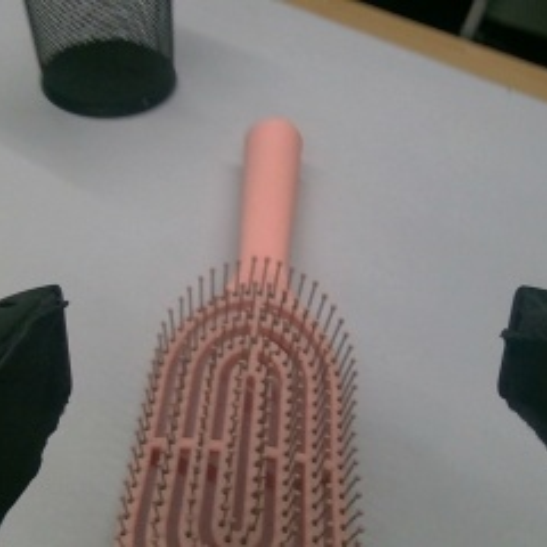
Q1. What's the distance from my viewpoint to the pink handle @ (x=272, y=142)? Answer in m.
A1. 0.240 metres or so.

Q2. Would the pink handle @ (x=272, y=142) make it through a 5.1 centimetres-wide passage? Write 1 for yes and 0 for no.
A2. 1

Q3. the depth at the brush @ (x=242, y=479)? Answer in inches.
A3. About 6.3 inches.

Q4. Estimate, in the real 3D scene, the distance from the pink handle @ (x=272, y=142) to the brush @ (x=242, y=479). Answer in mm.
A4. That's roughly 154 millimetres.

